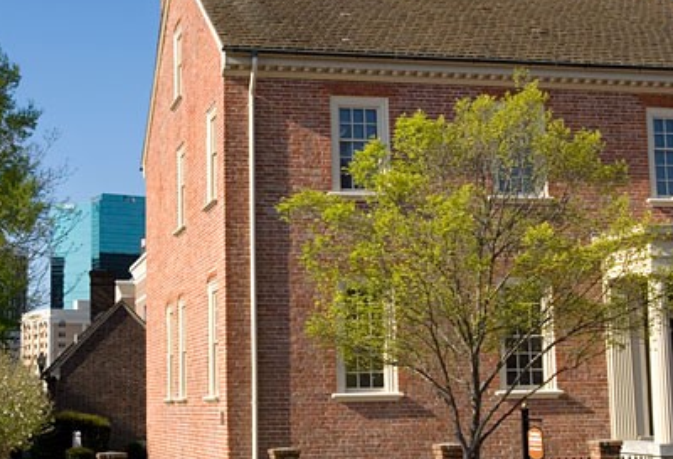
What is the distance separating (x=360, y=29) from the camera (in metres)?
23.2

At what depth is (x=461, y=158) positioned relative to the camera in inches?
539

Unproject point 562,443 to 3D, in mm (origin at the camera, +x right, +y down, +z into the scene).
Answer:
(4103, 3878, 22139)

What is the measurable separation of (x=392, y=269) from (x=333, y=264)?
44.7 inches

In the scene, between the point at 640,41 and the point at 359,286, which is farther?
the point at 640,41

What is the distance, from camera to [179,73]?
87.0ft

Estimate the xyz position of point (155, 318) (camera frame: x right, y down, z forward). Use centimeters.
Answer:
(-455, 224, 3024)

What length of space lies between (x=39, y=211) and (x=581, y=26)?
17088 mm

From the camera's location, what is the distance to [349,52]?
71.3ft

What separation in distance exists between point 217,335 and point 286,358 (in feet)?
5.39

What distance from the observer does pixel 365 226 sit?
1350 cm

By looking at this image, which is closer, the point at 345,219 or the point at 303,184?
the point at 345,219

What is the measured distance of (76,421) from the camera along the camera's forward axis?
34.1m

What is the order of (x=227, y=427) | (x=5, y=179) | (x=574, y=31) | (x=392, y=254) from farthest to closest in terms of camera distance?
1. (x=5, y=179)
2. (x=574, y=31)
3. (x=227, y=427)
4. (x=392, y=254)

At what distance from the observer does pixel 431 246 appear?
1300cm

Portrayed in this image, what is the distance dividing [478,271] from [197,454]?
12.2 m

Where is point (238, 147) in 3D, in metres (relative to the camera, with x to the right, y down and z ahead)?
(-1.75, -1.47, 21.45)

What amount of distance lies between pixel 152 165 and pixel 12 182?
610 cm

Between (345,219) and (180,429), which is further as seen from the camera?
(180,429)

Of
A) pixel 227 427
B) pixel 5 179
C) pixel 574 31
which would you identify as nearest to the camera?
pixel 227 427

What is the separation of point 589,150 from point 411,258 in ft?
8.15

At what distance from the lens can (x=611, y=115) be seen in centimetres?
2322

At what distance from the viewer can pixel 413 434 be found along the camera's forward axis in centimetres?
2144
